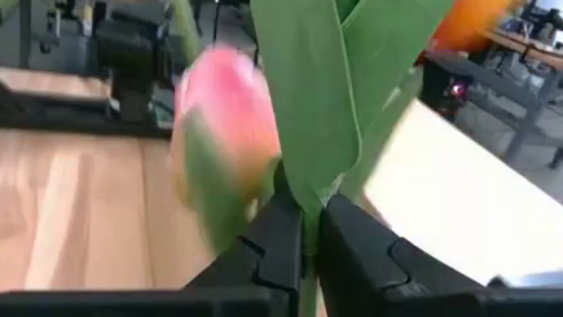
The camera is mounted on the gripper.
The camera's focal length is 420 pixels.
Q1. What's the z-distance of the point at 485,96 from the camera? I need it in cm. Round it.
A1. The depth of the point at 485,96 is 324 centimetres.

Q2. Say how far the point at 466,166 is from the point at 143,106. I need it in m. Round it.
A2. The Euclidean distance from the point at 466,166 to the point at 143,106 measures 0.39 metres.

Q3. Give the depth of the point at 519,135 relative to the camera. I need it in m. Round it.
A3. The z-distance from the camera to the point at 519,135 is 2.94 metres.

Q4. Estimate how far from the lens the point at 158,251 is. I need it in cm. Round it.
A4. The camera sees the point at 158,251 at a depth of 40 centimetres.

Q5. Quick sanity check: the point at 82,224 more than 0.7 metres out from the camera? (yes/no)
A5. No.

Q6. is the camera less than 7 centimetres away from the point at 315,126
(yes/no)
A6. No.

